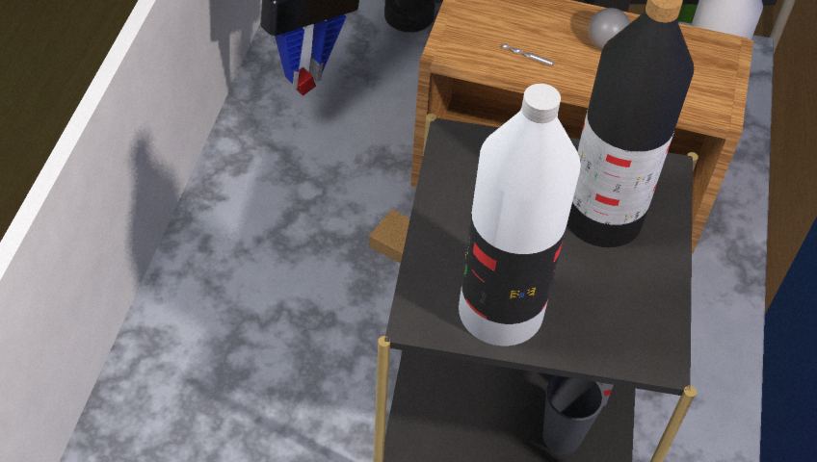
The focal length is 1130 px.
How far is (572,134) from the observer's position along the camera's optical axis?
1.731 meters

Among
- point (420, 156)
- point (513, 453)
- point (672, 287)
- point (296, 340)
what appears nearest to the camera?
point (672, 287)

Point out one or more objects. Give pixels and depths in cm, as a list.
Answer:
- cube (304,82): 159.4 cm

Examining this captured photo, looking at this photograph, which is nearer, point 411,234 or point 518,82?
point 411,234

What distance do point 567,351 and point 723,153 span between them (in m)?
0.457

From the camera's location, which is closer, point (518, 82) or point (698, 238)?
point (518, 82)

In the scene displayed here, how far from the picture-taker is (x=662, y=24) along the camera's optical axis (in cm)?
100.7

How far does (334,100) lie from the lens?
5.824 ft

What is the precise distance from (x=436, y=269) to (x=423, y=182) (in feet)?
0.395

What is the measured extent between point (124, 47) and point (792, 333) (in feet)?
4.861

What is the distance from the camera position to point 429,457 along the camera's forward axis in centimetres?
139.1

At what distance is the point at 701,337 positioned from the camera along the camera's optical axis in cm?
153.1

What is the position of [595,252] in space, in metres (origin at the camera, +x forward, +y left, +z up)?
(1.216, -0.202, -0.023)

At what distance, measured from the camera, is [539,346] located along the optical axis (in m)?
1.139

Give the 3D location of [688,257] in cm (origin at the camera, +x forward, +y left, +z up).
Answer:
(121.7, -30.2, -2.9)

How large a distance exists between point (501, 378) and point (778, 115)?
1923 mm

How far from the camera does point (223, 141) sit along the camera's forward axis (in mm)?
1711

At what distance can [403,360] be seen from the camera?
4.839 feet
